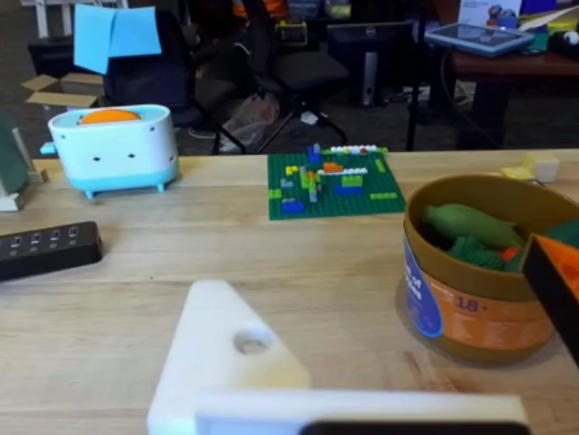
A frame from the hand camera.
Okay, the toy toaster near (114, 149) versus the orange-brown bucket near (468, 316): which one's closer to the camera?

Pretty sure it's the orange-brown bucket.

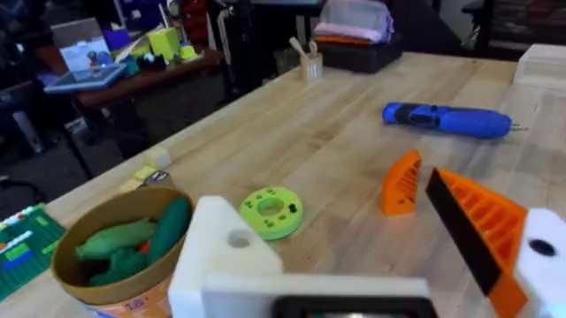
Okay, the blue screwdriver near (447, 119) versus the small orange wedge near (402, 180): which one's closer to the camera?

Pretty sure it's the small orange wedge.

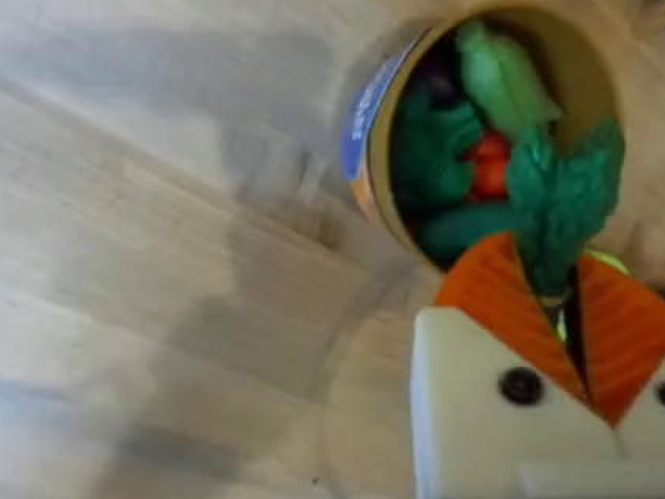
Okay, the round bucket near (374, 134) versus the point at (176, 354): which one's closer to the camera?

Pretty sure it's the round bucket near (374, 134).

